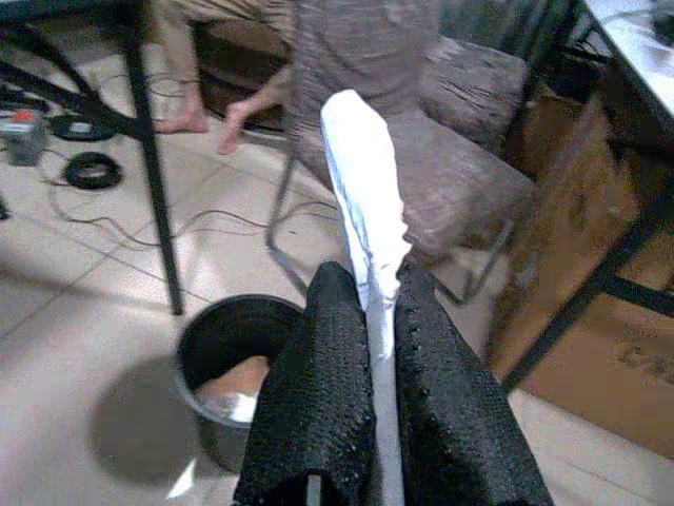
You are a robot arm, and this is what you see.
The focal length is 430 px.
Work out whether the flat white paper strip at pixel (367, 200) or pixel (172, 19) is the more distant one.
pixel (172, 19)
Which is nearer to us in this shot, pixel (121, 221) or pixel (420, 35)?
pixel (420, 35)
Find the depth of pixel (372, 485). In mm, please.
approx. 65 mm
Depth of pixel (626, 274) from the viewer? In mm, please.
approx. 650 mm
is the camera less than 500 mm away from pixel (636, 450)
no
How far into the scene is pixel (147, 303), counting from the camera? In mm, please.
approx. 977 mm
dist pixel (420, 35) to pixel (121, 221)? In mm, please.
approx. 882 mm
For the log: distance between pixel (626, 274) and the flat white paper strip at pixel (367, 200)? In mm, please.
approx. 713 mm
